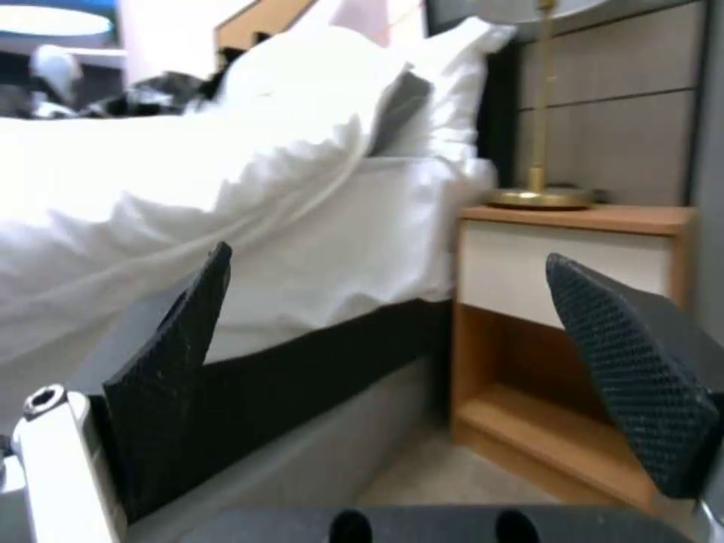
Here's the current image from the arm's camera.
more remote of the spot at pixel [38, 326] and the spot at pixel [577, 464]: spot at pixel [577, 464]
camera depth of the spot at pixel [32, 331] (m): 0.316
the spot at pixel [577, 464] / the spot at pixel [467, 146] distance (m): 0.543
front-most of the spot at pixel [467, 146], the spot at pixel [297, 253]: spot at pixel [297, 253]
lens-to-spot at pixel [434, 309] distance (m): 0.853
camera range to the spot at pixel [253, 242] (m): 0.465
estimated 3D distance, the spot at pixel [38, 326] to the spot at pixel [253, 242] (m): 0.216
